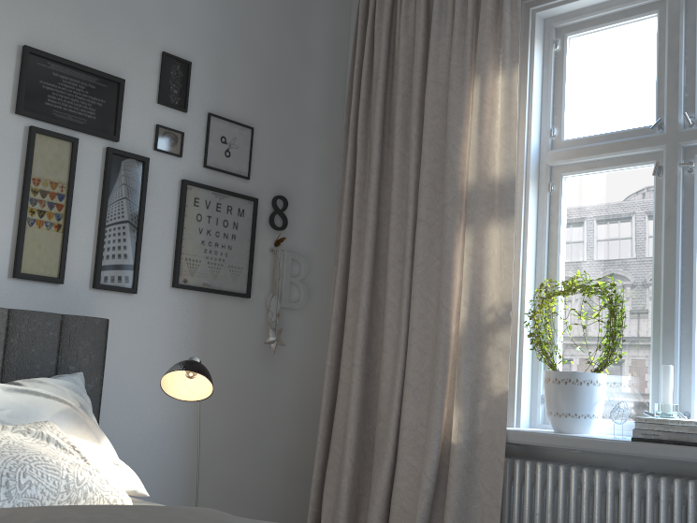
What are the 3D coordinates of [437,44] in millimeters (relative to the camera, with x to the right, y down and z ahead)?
(344, -837, 3213)

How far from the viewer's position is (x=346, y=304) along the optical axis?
333 centimetres

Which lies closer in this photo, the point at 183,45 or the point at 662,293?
the point at 662,293

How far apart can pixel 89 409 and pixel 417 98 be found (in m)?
1.67

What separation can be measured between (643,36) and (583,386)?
51.6 inches

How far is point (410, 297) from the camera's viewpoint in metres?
3.11

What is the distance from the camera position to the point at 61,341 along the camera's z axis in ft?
8.75

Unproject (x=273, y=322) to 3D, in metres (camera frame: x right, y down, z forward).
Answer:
(-0.31, 0.25, 3.46)

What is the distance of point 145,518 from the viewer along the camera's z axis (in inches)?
62.4

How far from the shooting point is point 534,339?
2975 millimetres

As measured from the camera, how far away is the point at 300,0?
3.73m

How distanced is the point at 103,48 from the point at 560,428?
6.83 feet

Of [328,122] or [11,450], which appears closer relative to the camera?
[11,450]

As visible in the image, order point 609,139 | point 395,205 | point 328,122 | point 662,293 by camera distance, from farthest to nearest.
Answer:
point 328,122, point 395,205, point 609,139, point 662,293

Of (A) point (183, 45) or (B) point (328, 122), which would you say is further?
(B) point (328, 122)

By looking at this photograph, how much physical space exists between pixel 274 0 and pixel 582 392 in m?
2.10

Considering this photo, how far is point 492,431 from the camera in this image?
2829 millimetres

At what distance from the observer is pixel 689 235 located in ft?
9.02

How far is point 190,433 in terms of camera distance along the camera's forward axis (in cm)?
318

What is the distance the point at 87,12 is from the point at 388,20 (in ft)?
3.85

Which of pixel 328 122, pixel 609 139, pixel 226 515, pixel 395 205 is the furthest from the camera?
pixel 328 122

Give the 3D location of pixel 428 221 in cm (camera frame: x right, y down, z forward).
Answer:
(30, -15, 310)

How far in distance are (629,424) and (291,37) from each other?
2.15 meters
